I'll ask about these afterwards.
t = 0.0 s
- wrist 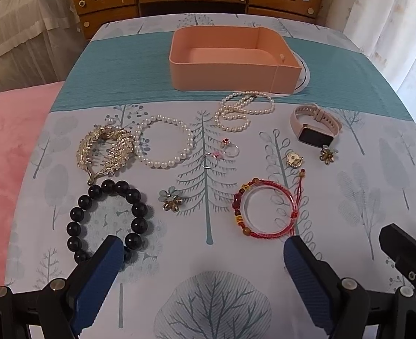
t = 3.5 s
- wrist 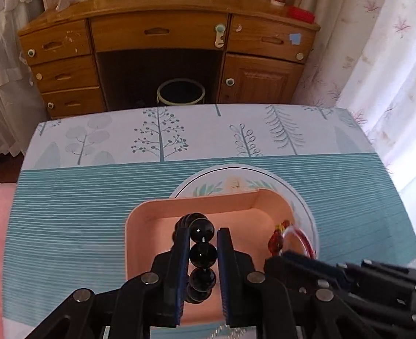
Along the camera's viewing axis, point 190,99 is 96.3 centimetres out.
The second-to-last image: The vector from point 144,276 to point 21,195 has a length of 19.0 centimetres.
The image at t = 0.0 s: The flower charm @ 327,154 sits 24.3 centimetres from the camera.
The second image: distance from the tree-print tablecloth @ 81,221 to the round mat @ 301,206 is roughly 29.3 centimetres
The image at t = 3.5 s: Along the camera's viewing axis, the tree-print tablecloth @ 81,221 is 24.8 centimetres out.
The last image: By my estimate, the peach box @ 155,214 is 24.4 centimetres from the camera.
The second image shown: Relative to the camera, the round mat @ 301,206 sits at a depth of 29.2 centimetres.
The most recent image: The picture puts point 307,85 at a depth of 82.7 centimetres.
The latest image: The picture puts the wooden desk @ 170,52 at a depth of 74.8 centimetres.
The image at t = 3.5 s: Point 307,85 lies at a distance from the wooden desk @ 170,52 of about 56.4 centimetres.
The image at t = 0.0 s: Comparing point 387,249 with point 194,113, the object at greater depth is point 194,113.
